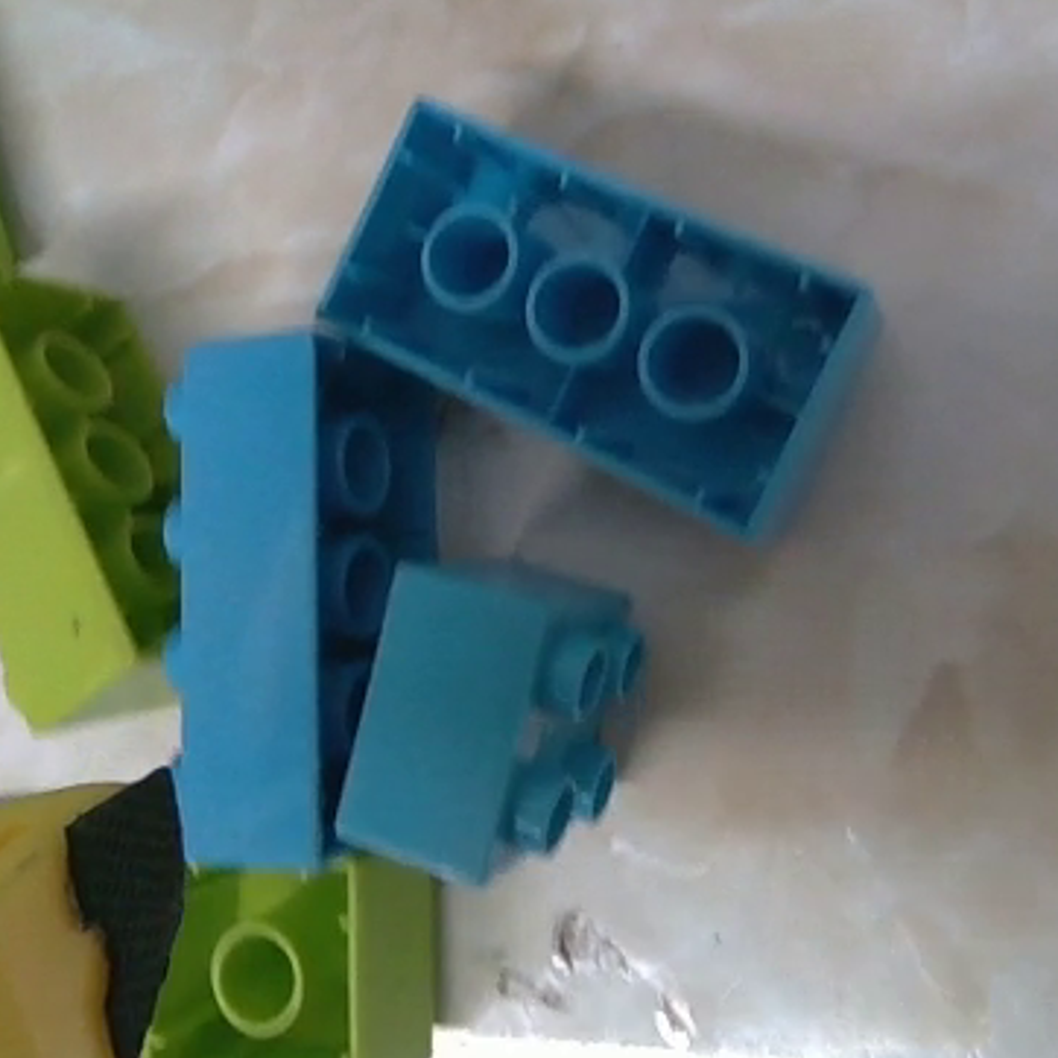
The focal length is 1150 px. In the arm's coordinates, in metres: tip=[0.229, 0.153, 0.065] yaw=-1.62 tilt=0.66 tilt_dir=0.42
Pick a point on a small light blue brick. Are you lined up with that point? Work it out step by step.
Small light blue brick: pixel (486, 717)
Where the gripper would land if lowered straight down: (769, 735)
Error right in the image ~ -0.024 m
Error up in the image ~ 0.005 m
Image right, in the arm's axes = (cos(yaw), sin(yaw)) = (cos(-1.62), sin(-1.62)) = (-0.049, -0.999)
Image up, in the arm's axes = (-sin(yaw), cos(yaw)) = (0.999, -0.049)
Move = error right * image right + error up * image up = -0.024 * (-0.049, -0.999) + 0.005 * (0.999, -0.049) = (0.006, 0.024) m
Goal = tip + move = (0.229, 0.153) + (0.006, 0.024) = (0.235, 0.177) m
Length of the move = sqrt(0.006**2 + 0.024**2) = 0.025 m
Lined up (within 0.02 m)? 0.025 >= 0.02, so no
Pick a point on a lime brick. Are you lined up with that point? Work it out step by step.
Lime brick: pixel (282, 980)
Where the gripper would land if lowered straight down: (769, 735)
Error right in the image ~ -0.059 m
Error up in the image ~ -0.031 m
Image right, in the arm's axes = (cos(yaw), sin(yaw)) = (cos(-1.62), sin(-1.62)) = (-0.049, -0.999)
Image up, in the arm's axes = (-sin(yaw), cos(yaw)) = (0.999, -0.049)
Move = error right * image right + error up * image up = -0.059 * (-0.049, -0.999) + (-0.031) * (0.999, -0.049) = (-0.028, 0.060) m
Goal = tip + move = (0.229, 0.153) + (-0.028, 0.060) = (0.201, 0.213) m
Length of the move = sqrt((-0.028)**2 + 0.060**2) = 0.066 m
Lined up (within 0.02 m)? 0.066 >= 0.02, so no
